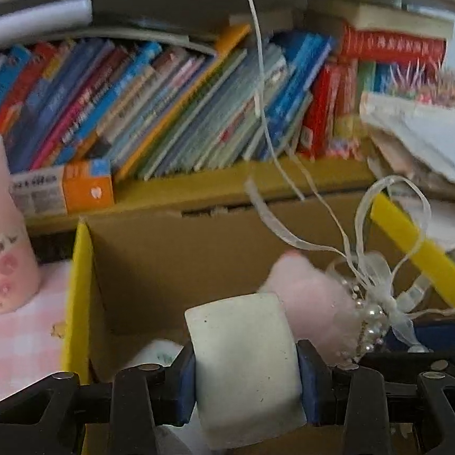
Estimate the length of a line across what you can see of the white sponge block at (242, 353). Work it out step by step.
Real size ≈ 5.4 cm
Edge pixels: (234, 297), (256, 442)
Size in the image = sqrt((256 - 234)^2 + (442 - 297)^2) = 147 px
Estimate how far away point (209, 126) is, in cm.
48.1
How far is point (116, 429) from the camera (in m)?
0.07
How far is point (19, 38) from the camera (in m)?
0.30
